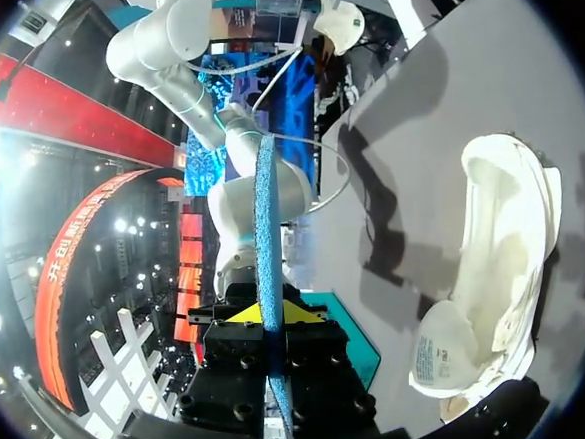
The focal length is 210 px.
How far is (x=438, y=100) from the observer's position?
0.744 ft

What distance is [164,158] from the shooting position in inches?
213.92

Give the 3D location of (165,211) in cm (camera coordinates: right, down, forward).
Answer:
(-408.9, -27.9, 596.8)

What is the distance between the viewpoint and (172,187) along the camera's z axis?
246.51 inches

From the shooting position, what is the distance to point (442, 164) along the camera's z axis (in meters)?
0.244

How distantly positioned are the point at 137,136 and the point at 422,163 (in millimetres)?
5905

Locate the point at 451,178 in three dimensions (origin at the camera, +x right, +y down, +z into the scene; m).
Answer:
(0.219, -0.057, 0.228)

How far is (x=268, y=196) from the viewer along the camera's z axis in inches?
3.29

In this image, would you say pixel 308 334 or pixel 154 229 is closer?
pixel 308 334

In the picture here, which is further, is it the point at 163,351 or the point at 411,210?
the point at 163,351

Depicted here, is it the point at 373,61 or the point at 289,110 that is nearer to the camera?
the point at 373,61

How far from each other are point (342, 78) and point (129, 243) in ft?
19.770

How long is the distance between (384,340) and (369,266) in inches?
7.00

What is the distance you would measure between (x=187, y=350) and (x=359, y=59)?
8.886 m

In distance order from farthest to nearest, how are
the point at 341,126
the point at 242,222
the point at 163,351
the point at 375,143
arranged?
1. the point at 163,351
2. the point at 341,126
3. the point at 375,143
4. the point at 242,222

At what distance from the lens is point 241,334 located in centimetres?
7.5

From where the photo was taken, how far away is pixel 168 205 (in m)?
6.005

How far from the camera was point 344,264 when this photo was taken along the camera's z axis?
2.039 ft

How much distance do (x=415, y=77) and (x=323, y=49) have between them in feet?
11.500

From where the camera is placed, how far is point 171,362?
16.410ft

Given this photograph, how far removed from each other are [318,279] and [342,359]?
851mm

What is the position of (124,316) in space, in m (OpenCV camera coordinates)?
(-4.054, 2.340, 3.515)

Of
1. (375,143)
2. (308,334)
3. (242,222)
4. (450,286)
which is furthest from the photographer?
(375,143)
